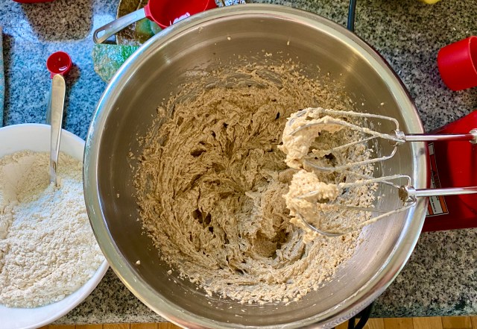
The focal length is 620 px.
Would a ruler show the cookie dough batter at (233, 186) as wider than 8.3 cm? (yes/no)
Answer: yes
